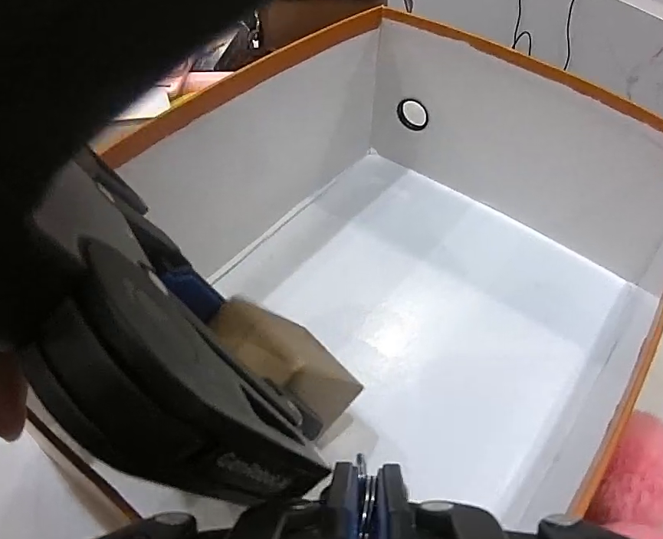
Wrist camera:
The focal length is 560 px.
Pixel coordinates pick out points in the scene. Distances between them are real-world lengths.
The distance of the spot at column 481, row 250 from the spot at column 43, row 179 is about 31.0 centimeters.
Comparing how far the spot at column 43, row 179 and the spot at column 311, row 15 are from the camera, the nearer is the spot at column 43, row 179.
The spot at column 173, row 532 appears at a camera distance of 7.9 centimeters.
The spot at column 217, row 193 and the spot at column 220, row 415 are 22.0 centimeters apart.
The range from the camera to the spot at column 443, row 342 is 29.8 centimeters.
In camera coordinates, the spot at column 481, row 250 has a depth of 34.4 centimeters.
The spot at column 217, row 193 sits 29.4 centimeters from the camera.
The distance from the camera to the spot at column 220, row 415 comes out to 8.7 centimeters.
